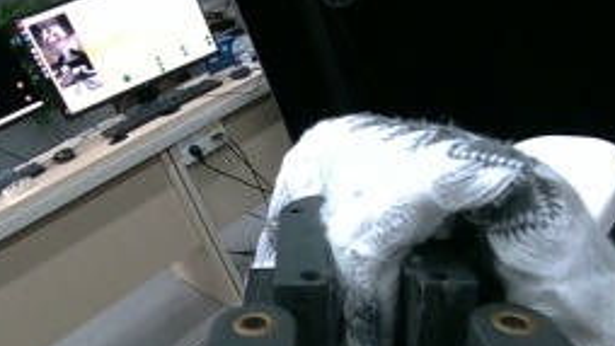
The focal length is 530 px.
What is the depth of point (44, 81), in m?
1.769
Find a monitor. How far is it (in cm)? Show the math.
Location: (119, 37)
Opposite edges: (42, 70), (198, 4)
Size in pixels = sqrt((198 - 42)^2 + (70 - 4)^2) = 169 px
Actual size ≈ 58.8 cm
Distance = focal length * actual size / size in pixels = 530 * 58.8 / 169 = 184.4 cm
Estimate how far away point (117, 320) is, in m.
2.241
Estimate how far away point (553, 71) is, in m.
1.128
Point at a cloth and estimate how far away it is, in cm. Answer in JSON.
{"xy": [405, 175], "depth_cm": 8.5}
